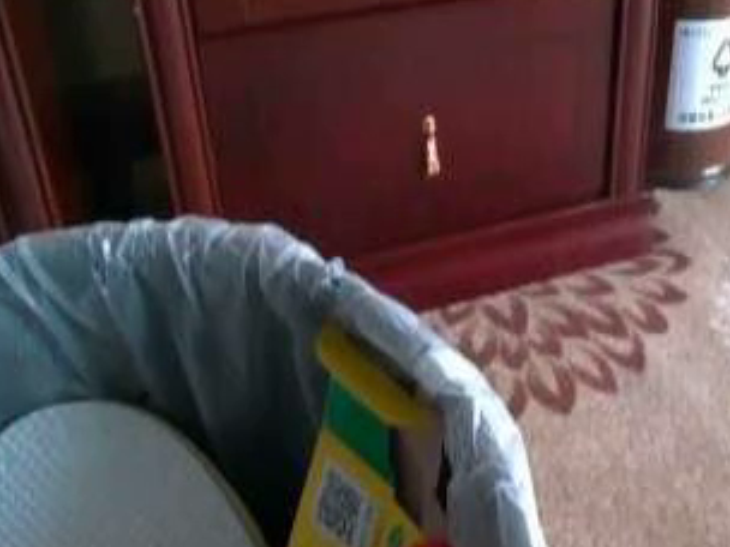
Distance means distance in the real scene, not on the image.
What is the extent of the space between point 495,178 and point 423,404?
31.13 inches

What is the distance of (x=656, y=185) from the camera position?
113.4 cm

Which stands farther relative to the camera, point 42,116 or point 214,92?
point 214,92

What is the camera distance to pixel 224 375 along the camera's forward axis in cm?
24.9

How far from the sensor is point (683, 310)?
0.919 metres

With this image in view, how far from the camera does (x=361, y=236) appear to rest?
956 mm

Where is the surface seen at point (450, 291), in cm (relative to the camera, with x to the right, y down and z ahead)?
(11.0, 1.8, 97.8)

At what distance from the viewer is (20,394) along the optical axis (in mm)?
251

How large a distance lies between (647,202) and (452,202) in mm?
271

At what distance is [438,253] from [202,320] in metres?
0.739

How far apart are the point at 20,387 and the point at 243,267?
7.4cm

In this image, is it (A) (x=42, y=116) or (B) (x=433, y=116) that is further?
(B) (x=433, y=116)

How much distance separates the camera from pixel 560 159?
974mm

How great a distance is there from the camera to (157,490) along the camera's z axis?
256 mm

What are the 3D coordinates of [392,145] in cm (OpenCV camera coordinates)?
(3.6, -10.9, 92.0)

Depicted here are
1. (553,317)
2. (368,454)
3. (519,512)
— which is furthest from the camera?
(553,317)

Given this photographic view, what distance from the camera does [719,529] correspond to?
676 millimetres

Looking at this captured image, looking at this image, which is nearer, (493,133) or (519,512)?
(519,512)

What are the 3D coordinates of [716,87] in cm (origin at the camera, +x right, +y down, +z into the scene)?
(50.2, -20.0, 107.7)

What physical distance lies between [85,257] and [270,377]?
0.059 m

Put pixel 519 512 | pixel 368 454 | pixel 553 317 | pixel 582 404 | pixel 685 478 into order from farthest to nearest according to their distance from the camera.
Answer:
pixel 553 317 → pixel 582 404 → pixel 685 478 → pixel 368 454 → pixel 519 512

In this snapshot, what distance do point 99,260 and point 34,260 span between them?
1.7 centimetres

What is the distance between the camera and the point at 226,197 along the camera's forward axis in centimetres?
90.1
